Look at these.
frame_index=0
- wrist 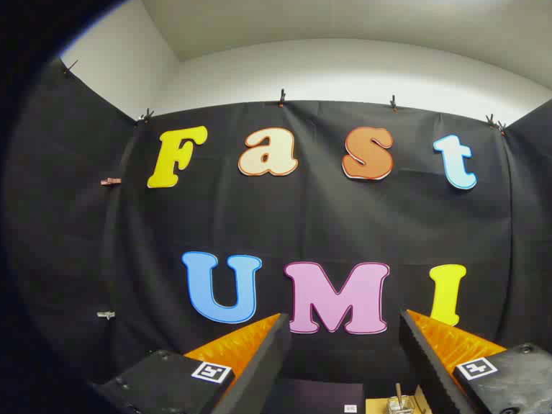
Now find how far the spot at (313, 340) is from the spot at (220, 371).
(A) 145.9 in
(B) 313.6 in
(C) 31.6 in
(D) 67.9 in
C

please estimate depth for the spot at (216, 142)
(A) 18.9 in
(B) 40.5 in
B

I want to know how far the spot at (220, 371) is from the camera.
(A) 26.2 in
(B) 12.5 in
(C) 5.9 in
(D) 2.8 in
D

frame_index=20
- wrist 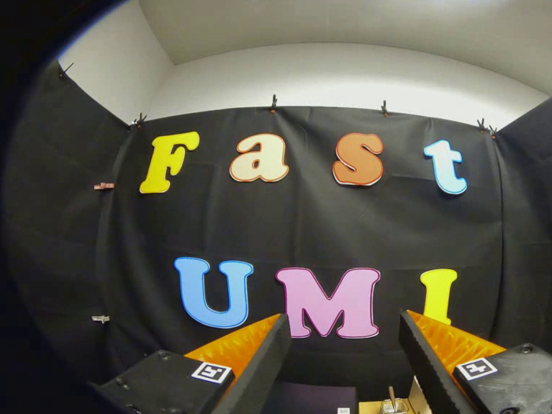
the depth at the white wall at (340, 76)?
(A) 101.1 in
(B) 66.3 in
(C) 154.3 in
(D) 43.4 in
B

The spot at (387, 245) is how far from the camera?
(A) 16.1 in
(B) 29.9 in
B

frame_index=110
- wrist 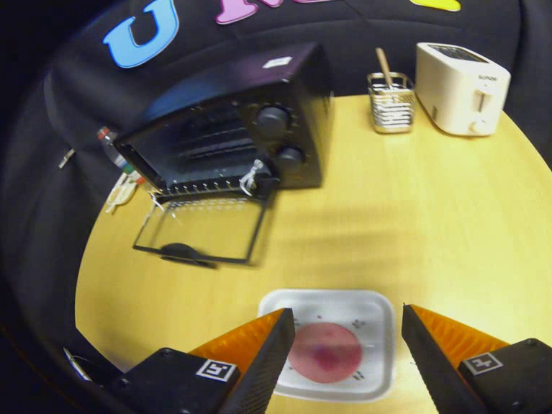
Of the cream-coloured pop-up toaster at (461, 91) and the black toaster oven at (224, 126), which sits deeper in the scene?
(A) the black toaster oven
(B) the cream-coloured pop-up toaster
A

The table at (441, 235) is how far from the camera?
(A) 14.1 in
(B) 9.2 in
B

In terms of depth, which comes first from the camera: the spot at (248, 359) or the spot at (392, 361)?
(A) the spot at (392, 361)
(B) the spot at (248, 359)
B

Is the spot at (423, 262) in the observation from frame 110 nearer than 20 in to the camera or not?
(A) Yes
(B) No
A

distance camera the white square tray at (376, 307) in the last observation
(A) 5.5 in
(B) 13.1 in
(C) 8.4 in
C

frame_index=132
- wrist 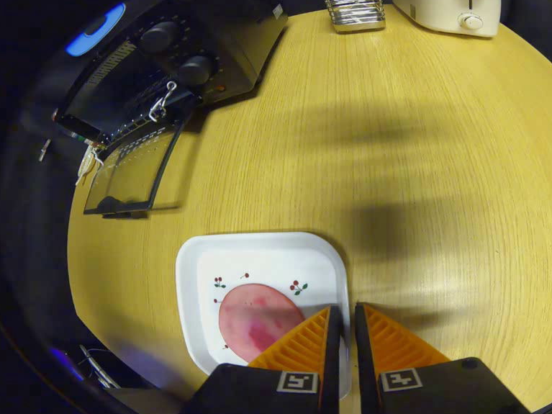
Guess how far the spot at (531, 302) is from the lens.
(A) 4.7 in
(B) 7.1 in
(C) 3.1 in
C

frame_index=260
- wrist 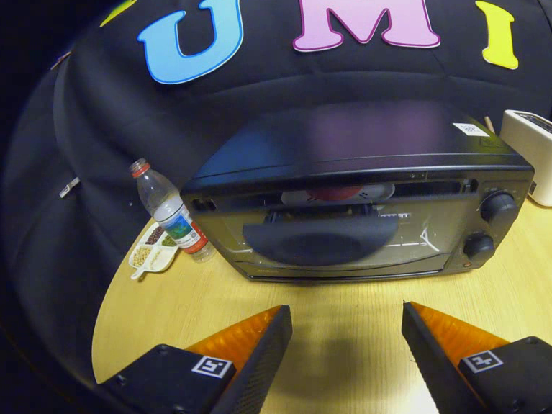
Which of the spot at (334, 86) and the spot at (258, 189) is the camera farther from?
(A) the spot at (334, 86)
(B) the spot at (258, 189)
A

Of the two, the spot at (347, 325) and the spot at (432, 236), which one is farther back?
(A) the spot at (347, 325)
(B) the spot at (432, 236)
A

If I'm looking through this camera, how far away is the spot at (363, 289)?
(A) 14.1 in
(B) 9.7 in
B

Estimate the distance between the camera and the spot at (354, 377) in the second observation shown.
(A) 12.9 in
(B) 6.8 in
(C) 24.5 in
C

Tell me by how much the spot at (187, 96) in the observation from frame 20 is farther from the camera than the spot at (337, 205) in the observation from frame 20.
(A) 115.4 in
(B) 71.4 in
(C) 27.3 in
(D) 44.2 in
D

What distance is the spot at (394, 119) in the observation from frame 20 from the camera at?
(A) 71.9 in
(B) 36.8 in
B

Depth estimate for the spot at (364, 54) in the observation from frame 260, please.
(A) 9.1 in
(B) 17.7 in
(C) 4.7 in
B

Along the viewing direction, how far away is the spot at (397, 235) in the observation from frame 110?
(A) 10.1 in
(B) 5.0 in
A

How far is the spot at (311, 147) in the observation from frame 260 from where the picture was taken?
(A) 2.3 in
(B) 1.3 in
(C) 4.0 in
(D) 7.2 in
D

